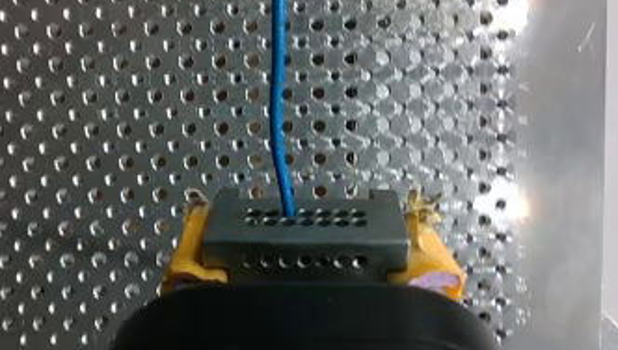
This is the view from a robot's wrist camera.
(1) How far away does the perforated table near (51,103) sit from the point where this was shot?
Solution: Approximately 37.0 cm
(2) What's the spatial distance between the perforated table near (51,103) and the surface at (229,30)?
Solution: Approximately 12.7 cm
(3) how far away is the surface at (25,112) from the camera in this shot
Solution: Approximately 37.1 cm
